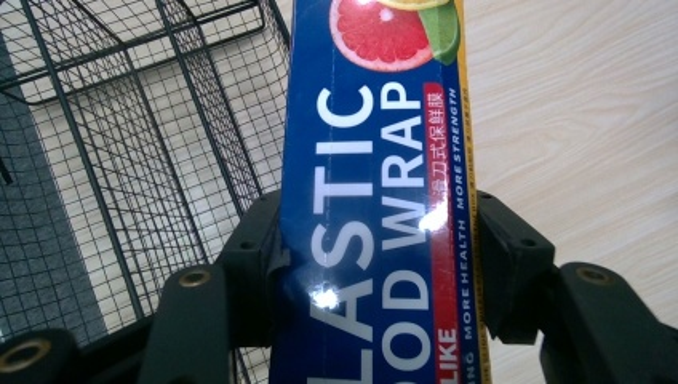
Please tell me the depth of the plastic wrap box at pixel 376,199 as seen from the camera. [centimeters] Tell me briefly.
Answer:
It's about 8.3 cm away.
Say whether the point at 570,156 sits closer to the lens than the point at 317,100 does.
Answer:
No.
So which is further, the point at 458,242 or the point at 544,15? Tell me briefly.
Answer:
Farther: the point at 544,15
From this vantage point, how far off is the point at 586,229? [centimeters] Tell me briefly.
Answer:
It's roughly 37.0 cm from the lens.
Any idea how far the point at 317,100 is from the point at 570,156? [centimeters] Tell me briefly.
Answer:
Somewhere around 38.9 cm.
